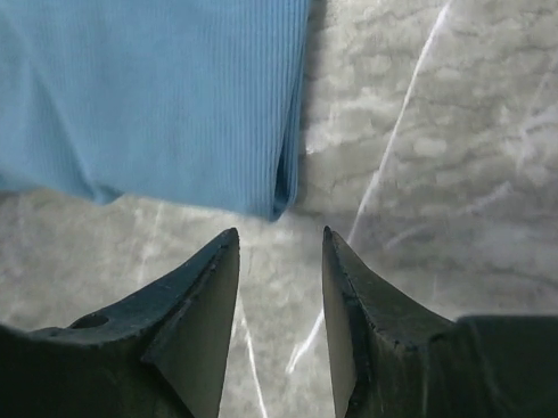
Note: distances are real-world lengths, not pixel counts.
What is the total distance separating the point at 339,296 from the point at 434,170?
0.068m

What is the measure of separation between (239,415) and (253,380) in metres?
0.025

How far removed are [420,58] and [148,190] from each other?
10.3cm

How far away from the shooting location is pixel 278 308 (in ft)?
0.613

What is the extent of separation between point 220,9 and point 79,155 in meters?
0.075

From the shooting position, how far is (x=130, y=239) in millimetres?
203

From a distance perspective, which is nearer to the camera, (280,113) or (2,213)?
(280,113)

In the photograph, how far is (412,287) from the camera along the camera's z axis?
16.1cm

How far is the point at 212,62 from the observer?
141 mm

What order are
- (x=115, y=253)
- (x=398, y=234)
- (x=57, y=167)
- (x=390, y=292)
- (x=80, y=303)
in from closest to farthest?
(x=390, y=292) → (x=398, y=234) → (x=57, y=167) → (x=115, y=253) → (x=80, y=303)

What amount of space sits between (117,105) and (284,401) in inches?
5.69

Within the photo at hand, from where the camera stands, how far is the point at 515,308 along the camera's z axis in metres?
0.150

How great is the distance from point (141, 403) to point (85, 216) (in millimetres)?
162

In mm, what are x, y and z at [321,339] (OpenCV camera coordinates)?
(18, 53, 185)

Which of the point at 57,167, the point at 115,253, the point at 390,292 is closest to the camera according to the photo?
the point at 390,292

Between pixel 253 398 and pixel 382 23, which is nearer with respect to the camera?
pixel 382 23

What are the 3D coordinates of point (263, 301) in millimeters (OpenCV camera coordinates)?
(-6, 38, 188)

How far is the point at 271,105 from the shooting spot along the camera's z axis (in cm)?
14.1

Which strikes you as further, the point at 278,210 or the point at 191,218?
the point at 191,218

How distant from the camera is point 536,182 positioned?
133 millimetres

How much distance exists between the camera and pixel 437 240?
0.496ft

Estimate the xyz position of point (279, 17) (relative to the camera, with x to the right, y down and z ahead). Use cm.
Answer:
(0.0, -5.8, 13.2)

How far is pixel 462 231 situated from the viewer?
0.482 feet
